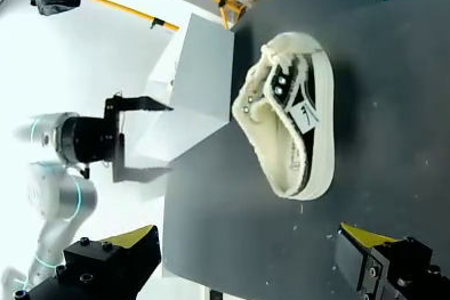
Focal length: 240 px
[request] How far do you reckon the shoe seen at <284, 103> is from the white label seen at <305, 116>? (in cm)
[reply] 3.1 centimeters
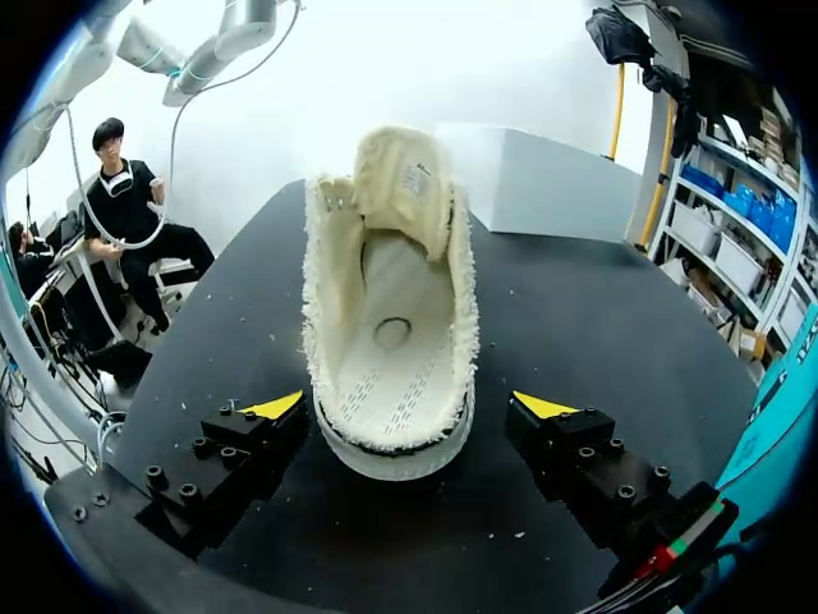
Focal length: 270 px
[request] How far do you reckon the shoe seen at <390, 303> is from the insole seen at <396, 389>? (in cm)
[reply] 7.4 centimeters
